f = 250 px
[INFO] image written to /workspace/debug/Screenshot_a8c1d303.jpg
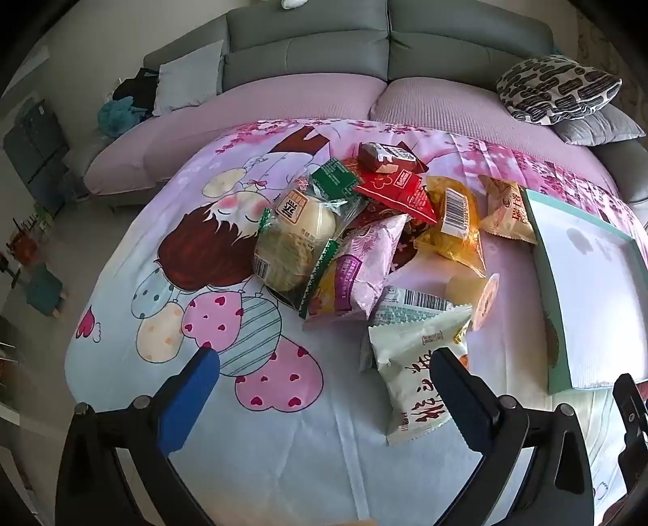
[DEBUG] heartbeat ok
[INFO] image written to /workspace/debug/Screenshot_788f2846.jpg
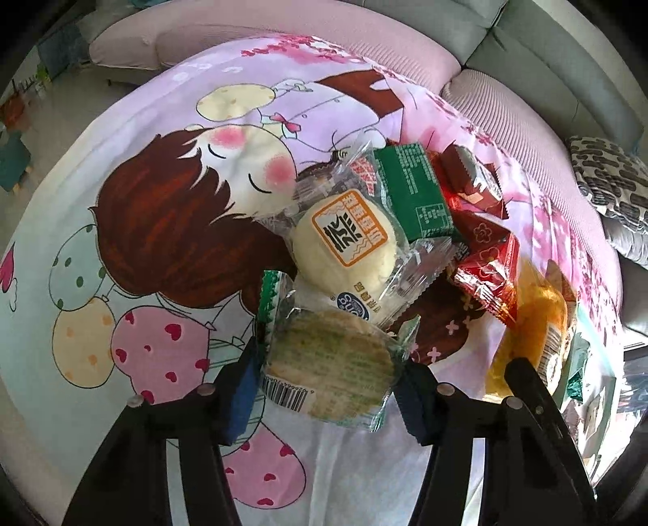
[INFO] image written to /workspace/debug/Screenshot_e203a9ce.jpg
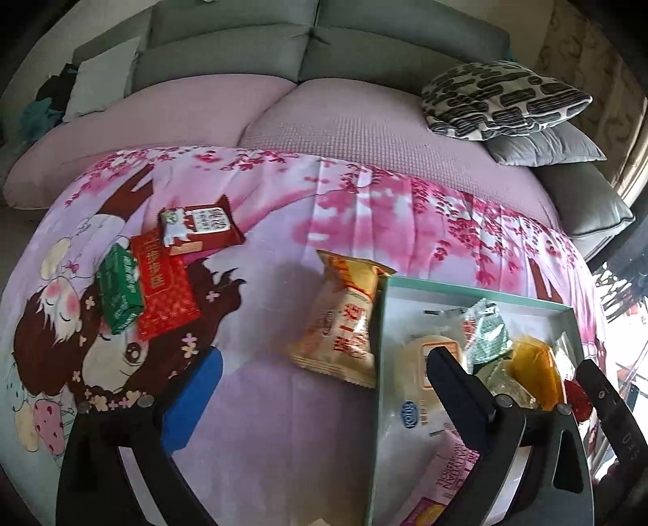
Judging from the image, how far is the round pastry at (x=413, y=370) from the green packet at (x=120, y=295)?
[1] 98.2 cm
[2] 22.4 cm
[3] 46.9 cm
2
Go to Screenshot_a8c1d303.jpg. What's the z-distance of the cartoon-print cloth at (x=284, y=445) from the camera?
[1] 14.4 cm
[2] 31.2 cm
1
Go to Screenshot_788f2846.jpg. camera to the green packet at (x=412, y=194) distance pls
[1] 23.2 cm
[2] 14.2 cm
2
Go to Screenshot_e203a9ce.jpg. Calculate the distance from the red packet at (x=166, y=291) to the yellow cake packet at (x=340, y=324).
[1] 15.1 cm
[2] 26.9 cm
1
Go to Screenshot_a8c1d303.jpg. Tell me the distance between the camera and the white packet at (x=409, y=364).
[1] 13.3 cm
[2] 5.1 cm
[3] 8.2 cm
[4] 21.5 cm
1
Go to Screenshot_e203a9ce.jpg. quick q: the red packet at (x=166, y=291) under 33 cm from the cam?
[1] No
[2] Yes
2
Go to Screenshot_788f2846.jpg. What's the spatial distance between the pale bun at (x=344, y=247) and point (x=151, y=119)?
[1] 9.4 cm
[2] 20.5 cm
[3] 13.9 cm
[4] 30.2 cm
2
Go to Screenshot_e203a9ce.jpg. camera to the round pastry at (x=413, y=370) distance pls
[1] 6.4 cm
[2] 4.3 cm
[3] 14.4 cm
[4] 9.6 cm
3
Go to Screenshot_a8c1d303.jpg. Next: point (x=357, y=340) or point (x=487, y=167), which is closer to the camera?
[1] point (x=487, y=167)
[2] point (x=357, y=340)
2
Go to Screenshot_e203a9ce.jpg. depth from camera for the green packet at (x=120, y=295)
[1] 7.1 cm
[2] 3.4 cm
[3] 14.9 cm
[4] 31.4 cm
3
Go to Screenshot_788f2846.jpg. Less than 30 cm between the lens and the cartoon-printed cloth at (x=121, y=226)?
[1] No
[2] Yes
2
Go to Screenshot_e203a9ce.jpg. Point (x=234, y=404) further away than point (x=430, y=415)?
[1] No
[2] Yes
2
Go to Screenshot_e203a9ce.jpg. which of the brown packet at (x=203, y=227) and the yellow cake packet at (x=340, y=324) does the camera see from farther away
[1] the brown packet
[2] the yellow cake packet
1
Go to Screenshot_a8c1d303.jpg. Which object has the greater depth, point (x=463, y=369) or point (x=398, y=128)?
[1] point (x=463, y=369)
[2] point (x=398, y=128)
2
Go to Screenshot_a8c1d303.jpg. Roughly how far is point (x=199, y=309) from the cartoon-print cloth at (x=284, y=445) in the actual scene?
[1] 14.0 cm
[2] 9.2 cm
1
